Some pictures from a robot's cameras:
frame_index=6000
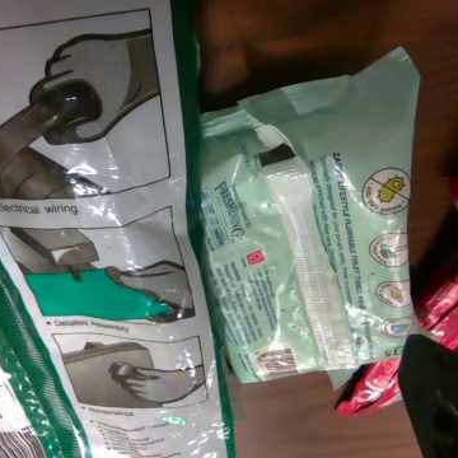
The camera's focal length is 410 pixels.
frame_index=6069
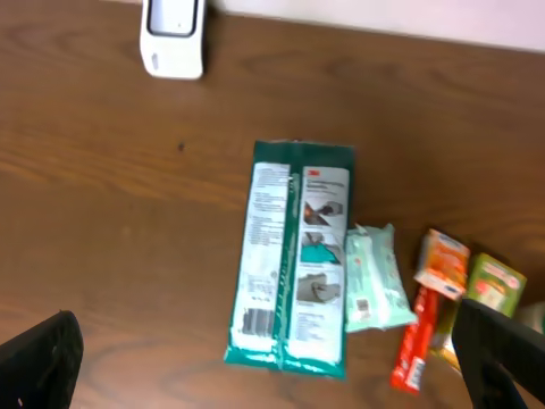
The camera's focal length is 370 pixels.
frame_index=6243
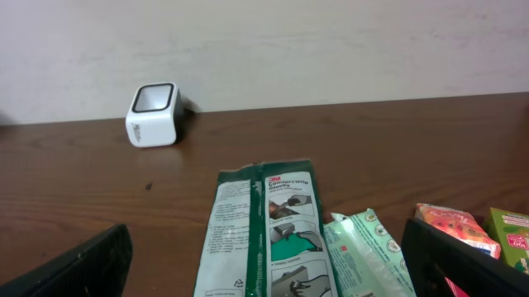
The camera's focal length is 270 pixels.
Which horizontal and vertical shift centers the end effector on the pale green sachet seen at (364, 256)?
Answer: 9.5cm right, 12.3cm down
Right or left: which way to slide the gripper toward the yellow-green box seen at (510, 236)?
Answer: Right
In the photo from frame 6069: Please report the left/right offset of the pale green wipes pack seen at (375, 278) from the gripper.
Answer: 14.0cm right
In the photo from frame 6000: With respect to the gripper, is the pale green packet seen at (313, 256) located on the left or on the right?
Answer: Right
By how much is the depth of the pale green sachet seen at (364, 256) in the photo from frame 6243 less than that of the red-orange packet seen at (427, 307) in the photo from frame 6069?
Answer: 19.6cm
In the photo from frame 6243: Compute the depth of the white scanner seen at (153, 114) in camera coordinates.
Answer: 47.7cm
